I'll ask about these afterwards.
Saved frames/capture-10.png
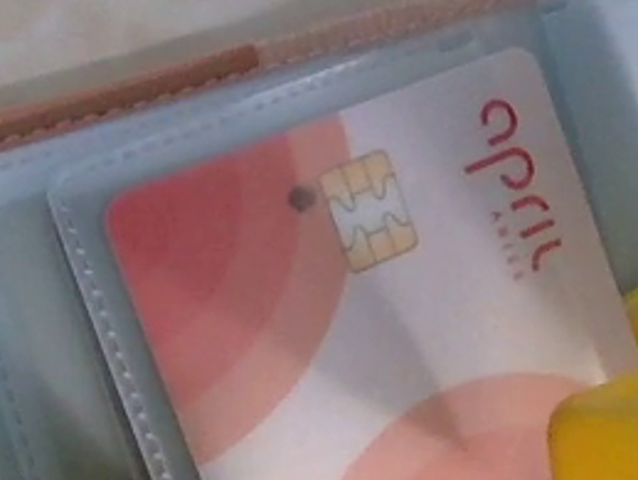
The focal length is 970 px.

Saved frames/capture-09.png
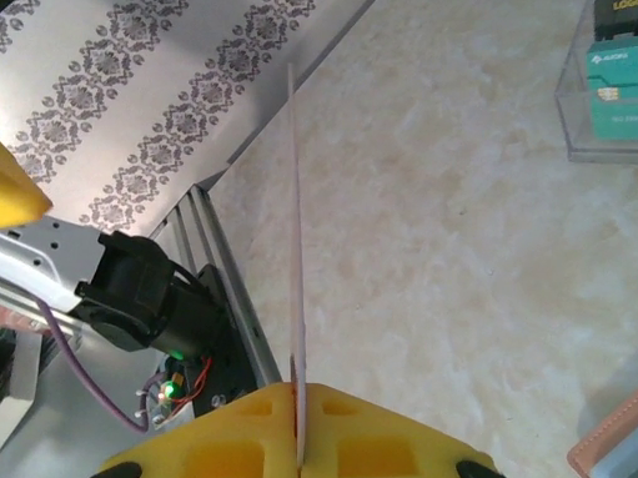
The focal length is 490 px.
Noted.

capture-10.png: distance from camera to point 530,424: 4.3 inches.
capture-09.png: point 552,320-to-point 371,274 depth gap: 4.5 inches.
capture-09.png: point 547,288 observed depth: 11.7 inches.
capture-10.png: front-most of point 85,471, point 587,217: Point 85,471.
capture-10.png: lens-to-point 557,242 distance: 4.4 inches.
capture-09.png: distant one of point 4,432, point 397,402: Point 4,432.
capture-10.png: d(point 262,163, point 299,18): 1.2 inches.
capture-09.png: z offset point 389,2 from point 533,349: 13.2 inches.
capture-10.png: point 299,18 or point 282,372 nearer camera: Point 282,372.
